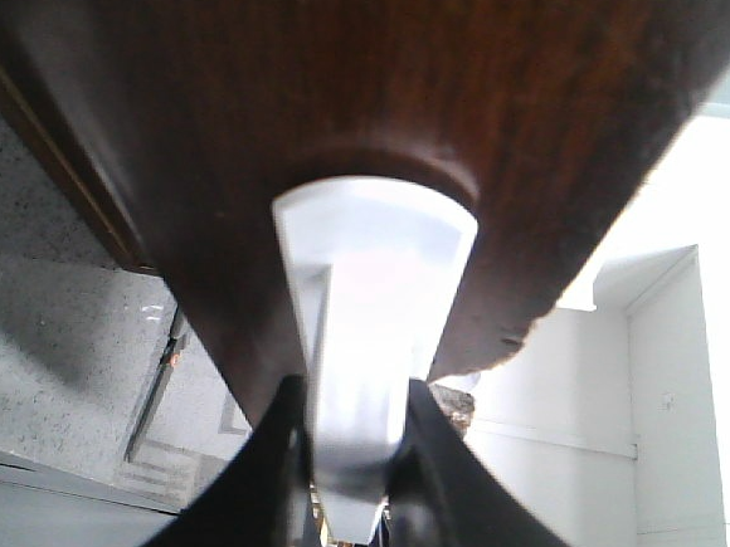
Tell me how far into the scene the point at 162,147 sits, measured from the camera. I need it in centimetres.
8.9 cm
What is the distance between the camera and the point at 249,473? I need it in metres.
0.077 m
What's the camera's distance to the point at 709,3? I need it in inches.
2.5 in
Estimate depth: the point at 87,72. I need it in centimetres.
7.9 cm
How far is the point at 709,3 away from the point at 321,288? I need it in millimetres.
61 mm
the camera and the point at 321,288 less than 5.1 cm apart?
nope
